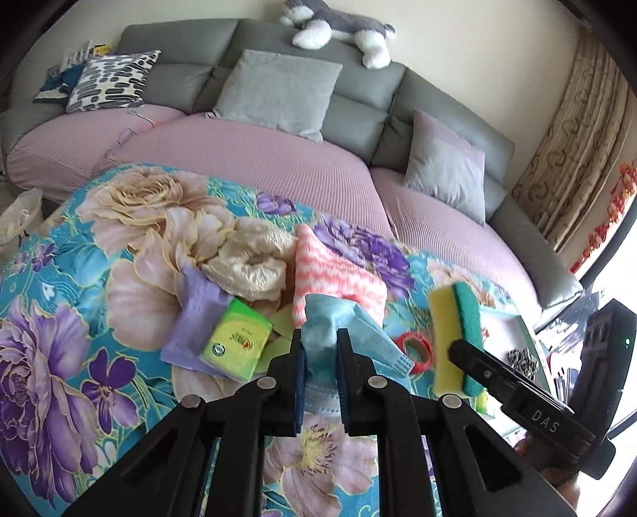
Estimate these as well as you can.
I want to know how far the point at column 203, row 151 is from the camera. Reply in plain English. It's 0.456 metres away.
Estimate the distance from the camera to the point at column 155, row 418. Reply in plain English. Close to 0.143 metres.
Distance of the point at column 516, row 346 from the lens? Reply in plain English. I'd estimate 0.371 metres.
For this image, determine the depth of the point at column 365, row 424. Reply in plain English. 0.063 metres.
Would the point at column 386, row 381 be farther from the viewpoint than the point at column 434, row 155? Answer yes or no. no
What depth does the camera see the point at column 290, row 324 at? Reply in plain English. 0.241 metres or so.
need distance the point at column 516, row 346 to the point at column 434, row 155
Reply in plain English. Around 0.694 metres.
